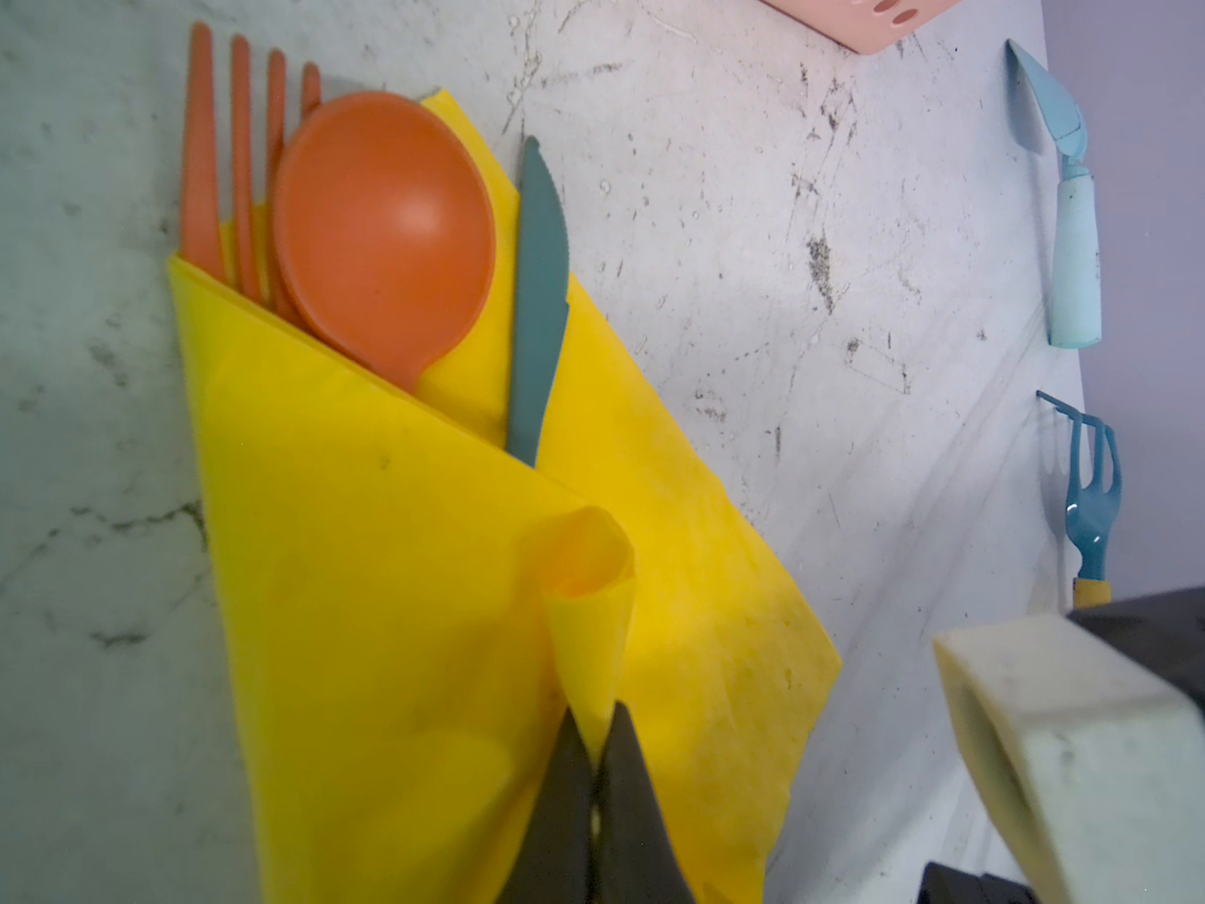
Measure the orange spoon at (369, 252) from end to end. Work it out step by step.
Actual size: about 4.6 cm
Edge pixels: (318, 335), (447, 128)
Size in the image = sqrt((447 - 318)^2 + (335 - 128)^2) = 244 px
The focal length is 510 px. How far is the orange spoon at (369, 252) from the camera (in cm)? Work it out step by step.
Depth = focal length * actual size / size in the image = 510 * 4.6 / 244 = 9.6 cm
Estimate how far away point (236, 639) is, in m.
0.09
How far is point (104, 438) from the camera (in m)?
0.08
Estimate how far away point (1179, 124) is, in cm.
37.9
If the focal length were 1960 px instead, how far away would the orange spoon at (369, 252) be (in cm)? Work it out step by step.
Depth = focal length * actual size / size in the image = 1960 * 4.6 / 244 = 37.0 cm
